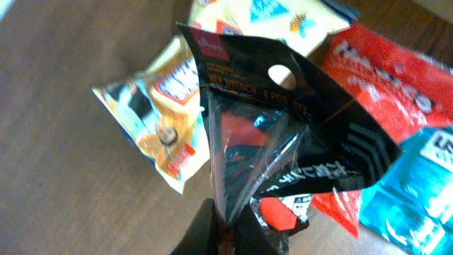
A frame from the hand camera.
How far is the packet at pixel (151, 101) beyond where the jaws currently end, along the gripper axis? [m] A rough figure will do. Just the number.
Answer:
0.12
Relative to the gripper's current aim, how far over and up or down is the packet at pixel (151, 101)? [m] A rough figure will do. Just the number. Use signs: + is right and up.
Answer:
-0.07, 0.01
